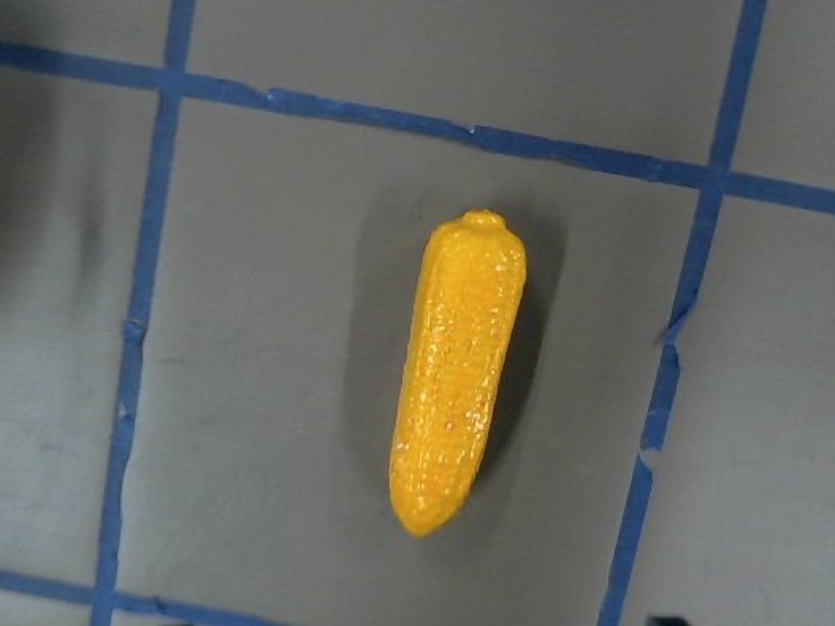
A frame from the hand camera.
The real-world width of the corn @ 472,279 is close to 4 cm.
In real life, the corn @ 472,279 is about 14 cm long.
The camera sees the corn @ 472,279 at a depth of 28 cm.
